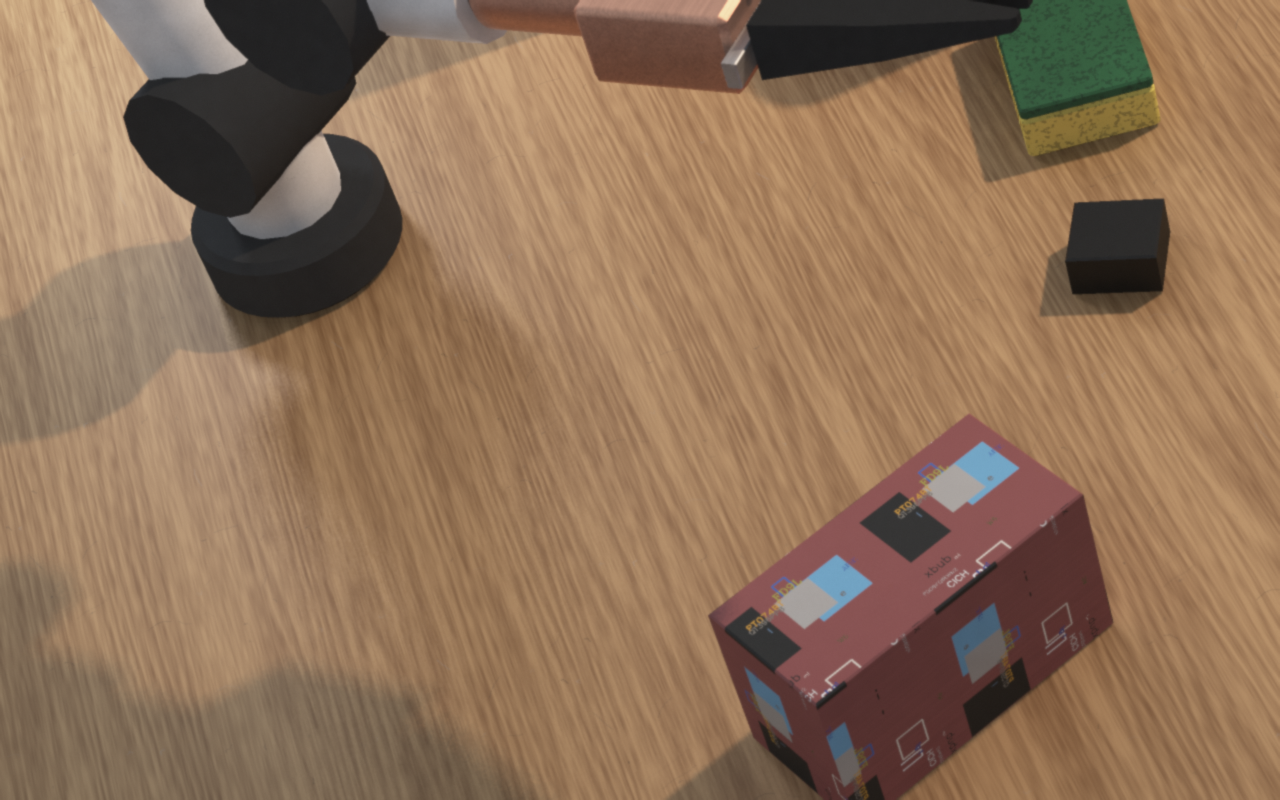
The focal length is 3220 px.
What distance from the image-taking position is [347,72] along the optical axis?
1.210 meters

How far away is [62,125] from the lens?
5.280ft

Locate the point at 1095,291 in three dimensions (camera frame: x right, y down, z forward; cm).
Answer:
(19.0, -4.5, 134.4)

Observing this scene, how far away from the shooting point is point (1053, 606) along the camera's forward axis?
1.194 meters

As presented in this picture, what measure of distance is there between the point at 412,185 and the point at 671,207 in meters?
0.134

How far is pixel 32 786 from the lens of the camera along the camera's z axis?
4.290 ft

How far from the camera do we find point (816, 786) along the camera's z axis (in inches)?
47.17

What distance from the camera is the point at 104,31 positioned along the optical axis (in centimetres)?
165.5

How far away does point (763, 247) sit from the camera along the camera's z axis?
141.8 centimetres

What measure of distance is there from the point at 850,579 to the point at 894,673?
0.040 meters

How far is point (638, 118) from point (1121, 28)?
0.231 m

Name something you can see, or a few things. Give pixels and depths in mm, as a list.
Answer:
- block [1118,246]: 1332 mm

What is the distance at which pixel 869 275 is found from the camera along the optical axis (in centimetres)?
138.9

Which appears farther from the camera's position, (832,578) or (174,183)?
(174,183)

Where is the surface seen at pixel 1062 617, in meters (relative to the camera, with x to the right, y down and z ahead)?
(0.157, 0.081, 1.201)

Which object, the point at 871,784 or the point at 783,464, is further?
the point at 783,464

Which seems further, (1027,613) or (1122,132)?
(1122,132)

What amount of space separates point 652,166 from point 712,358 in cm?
13.3
